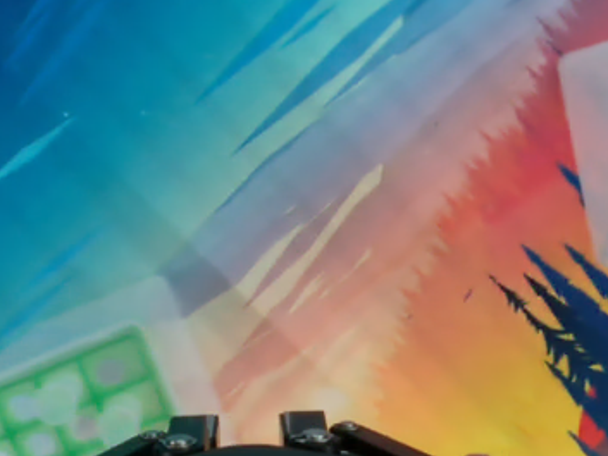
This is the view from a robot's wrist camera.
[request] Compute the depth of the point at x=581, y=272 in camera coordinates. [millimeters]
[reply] approximately 450 mm
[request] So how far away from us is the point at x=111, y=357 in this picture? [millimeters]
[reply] approximately 298 mm
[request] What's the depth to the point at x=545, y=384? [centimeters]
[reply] approximately 45.7 cm
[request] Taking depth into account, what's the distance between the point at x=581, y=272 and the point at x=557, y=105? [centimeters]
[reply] approximately 9.5 cm
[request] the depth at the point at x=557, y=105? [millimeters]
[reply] approximately 436 mm
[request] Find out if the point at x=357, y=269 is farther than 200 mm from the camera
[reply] yes
